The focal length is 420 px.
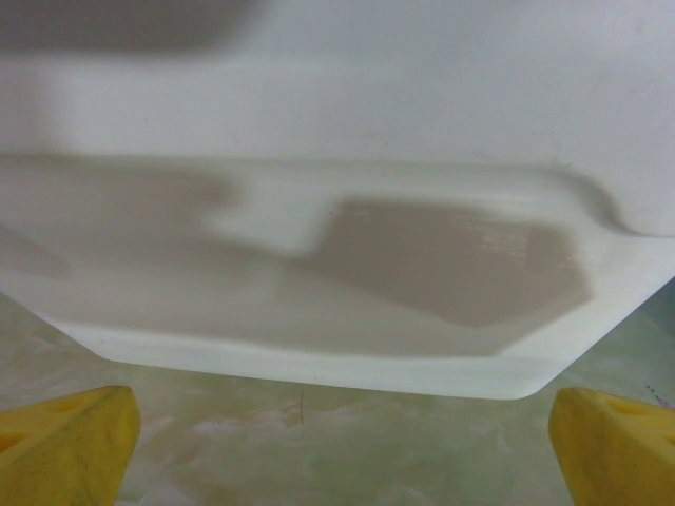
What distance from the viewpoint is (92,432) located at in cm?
7.9

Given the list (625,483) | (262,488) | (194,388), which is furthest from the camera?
(194,388)

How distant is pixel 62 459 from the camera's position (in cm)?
7.1

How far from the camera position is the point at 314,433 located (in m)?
0.151

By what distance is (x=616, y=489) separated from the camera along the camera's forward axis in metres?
0.073

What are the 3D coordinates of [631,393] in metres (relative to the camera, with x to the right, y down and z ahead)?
(0.108, 0.052, 0.151)

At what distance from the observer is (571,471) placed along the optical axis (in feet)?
0.282

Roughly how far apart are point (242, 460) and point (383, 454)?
0.165ft

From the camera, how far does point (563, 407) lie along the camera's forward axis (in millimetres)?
89

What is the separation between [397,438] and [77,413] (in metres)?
0.107

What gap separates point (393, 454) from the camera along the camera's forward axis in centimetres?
14.4

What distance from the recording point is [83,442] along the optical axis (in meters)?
0.076

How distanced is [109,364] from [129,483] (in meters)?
0.051

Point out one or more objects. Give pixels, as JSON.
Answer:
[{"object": "white tub wall", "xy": [338, 264]}]

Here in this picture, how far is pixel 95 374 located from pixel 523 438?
6.70 inches

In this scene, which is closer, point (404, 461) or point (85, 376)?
point (404, 461)

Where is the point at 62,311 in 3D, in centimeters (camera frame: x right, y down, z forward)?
(-8.3, 1.8, 12.4)

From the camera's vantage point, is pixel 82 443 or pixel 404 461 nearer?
pixel 82 443
